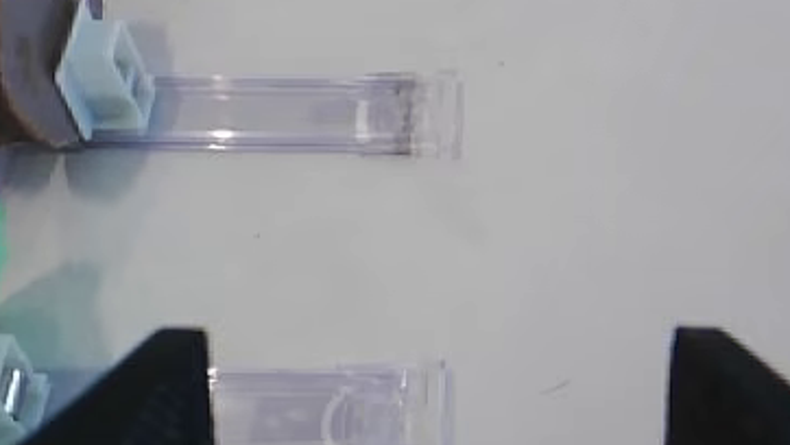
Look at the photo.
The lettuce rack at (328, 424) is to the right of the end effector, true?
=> nope
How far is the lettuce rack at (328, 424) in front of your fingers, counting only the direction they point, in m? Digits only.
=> 0.178
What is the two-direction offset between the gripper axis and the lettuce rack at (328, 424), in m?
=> 0.034 to the left, 0.127 down
